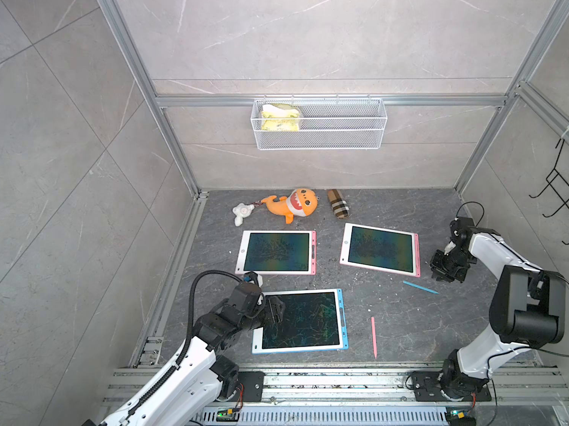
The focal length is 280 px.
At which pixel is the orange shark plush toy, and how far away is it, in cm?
(302, 202), 107.3 cm
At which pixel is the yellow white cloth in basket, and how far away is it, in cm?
(278, 117), 88.6 cm
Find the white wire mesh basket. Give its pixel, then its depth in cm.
(293, 123), 88.1 cm
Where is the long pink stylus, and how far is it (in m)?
(375, 337), 0.834 m
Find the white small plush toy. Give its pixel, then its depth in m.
(241, 210), 1.099 m
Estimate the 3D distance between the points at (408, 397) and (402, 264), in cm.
40.5
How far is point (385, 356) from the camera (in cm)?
80.4
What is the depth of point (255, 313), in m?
0.647
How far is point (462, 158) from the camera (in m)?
1.132
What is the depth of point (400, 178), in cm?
122.0
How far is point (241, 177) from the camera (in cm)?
121.6
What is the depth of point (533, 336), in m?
0.471
